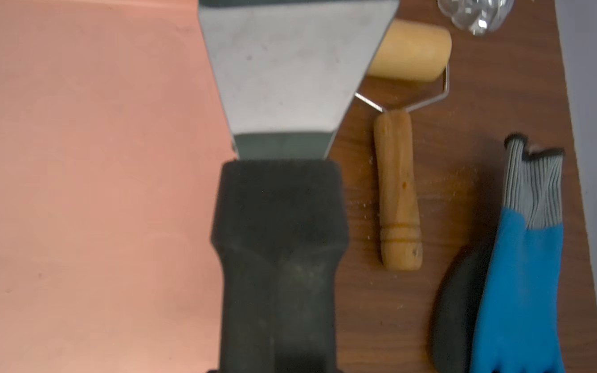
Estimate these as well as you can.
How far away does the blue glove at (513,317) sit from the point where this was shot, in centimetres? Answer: Around 26.5 cm.
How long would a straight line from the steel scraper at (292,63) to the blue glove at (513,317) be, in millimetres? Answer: Around 297 mm.
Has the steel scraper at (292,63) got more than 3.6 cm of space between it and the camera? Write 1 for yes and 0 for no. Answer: 1
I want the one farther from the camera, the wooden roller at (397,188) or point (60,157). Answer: The wooden roller at (397,188).
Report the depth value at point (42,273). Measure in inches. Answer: Around 6.7 in.
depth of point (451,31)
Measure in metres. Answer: Around 0.374 m.
